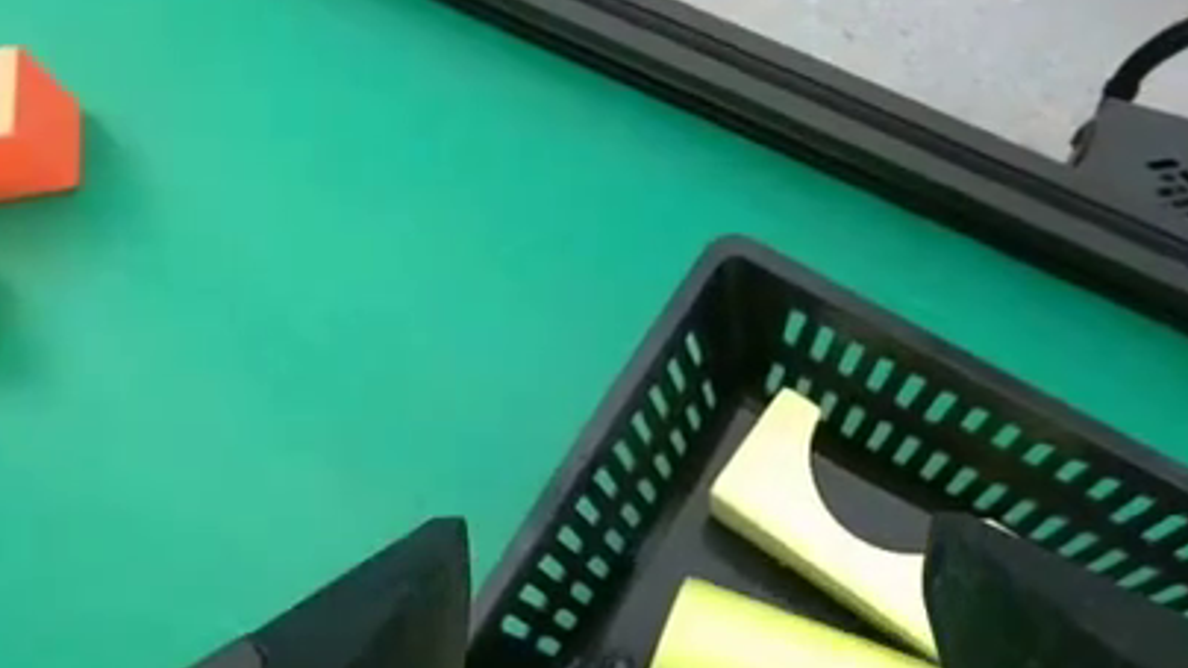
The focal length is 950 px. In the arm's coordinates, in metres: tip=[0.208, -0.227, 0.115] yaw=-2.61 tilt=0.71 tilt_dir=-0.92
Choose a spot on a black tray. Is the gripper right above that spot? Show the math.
Black tray: pixel (627, 548)
Spot straight below the gripper: (694, 634)
Gap right in the image ~ -0.015 m
Gap up in the image ~ 0.022 m
Image right, in the arm's axes = (cos(yaw), sin(yaw)) = (cos(-2.61), sin(-2.61)) = (-0.862, -0.507)
Image up, in the arm's axes = (-sin(yaw), cos(yaw)) = (0.507, -0.862)
Move = gap right * image right + gap up * image up = -0.015 * (-0.862, -0.507) + 0.022 * (0.507, -0.862) = (0.024, -0.011) m
Target = tip + move = (0.208, -0.227) + (0.024, -0.011) = (0.232, -0.238) m
Distance to move = sqrt(0.024**2 + (-0.011)**2) = 0.026 m
Lined up (within 0.02 m)? 0.026 >= 0.02, so no
